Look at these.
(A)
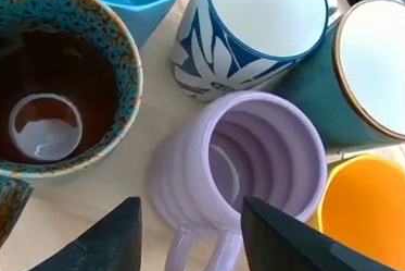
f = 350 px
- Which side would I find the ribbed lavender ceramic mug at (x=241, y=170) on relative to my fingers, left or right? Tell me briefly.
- Right, as far as I can tell.
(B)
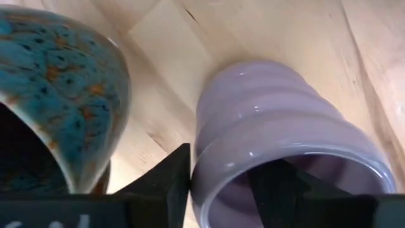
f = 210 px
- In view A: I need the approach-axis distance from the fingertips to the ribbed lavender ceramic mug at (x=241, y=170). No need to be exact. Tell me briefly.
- Roughly 17 centimetres ahead of the tips.
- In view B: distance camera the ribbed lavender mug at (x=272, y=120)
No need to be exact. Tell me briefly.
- Roughly 8 centimetres from the viewpoint.
